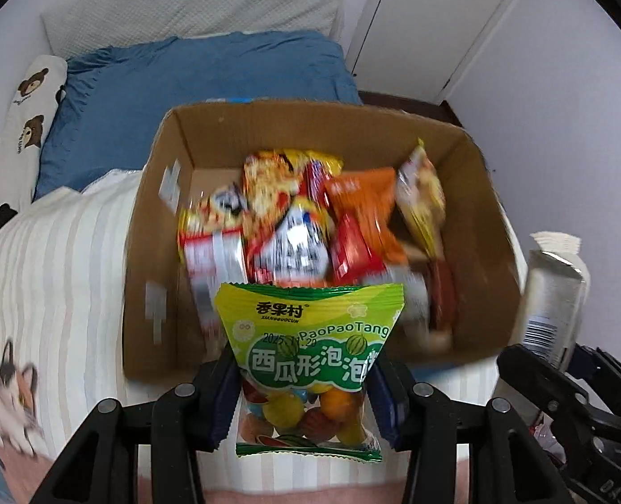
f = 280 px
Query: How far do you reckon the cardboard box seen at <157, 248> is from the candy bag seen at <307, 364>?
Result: 20 cm
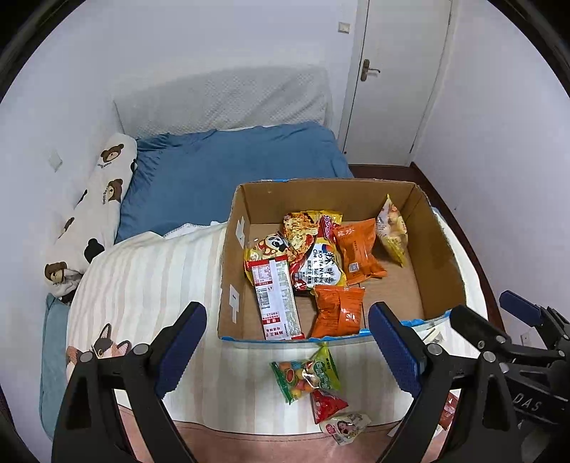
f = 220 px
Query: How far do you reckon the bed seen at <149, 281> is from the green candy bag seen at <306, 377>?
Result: 33 cm
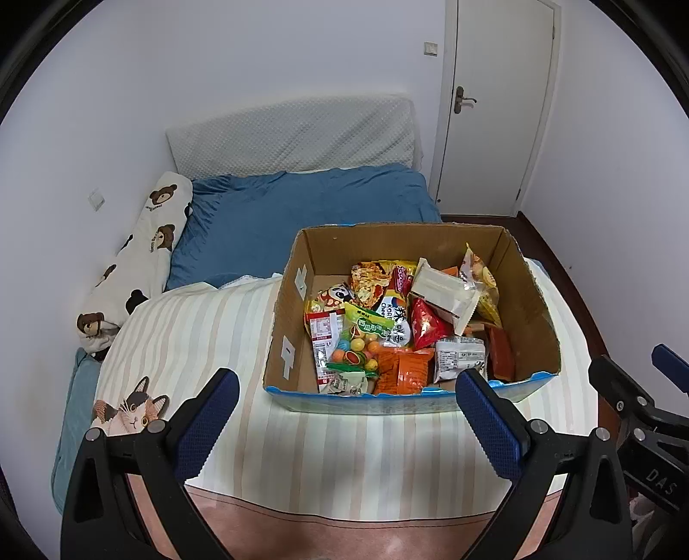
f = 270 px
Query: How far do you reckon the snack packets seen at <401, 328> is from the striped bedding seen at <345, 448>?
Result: 19 cm
